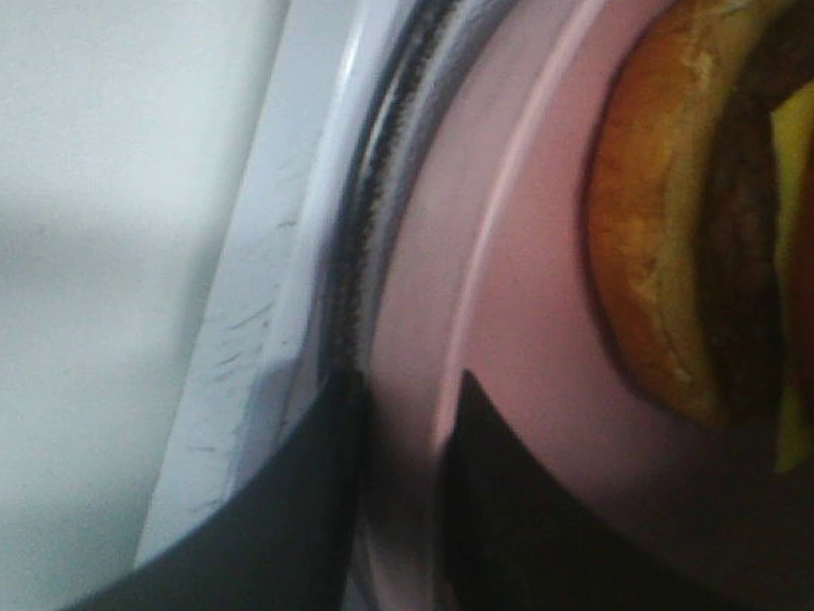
The left-right offset of the burger @ (x=729, y=182) with respect to the end effector is 0.064 m right.
Measured in the wrist cam image, the burger @ (x=729, y=182)'s vertical distance from the end effector's aim line is 0.030 m up.
The camera sees the burger @ (x=729, y=182) at a depth of 0.143 m.
